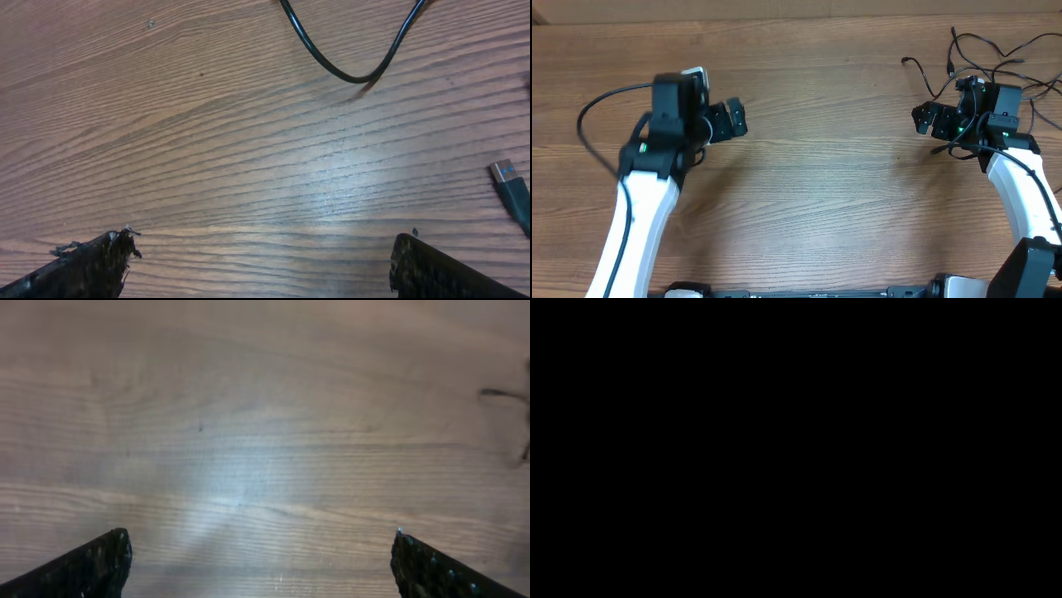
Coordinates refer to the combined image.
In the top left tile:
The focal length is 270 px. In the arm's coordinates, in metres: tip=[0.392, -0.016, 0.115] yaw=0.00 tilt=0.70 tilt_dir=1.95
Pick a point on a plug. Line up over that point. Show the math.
Plug: pixel (506, 173)
Going straight down, the gripper lands at: (309, 224)
Offset right in the image ≈ 0.127 m
Offset up in the image ≈ 0.035 m
Image right, in the arm's axes = (cos(yaw), sin(yaw)) = (cos(0.00), sin(0.00)) = (1.000, 0.000)
Image up, in the arm's axes = (-sin(yaw), cos(yaw)) = (0.000, 1.000)
Move = offset right × image right + offset up × image up = 0.127 × (1.000, 0.000) + 0.035 × (0.000, 1.000) = (0.127, 0.035) m
Target = tip + move = (0.392, -0.016) + (0.127, 0.035) = (0.519, 0.019) m
Distance to move = √(0.127² + 0.035²) = 0.132 m
Lined up to begin with (within 0.02 m)? 0.132 ≥ 0.02, so no
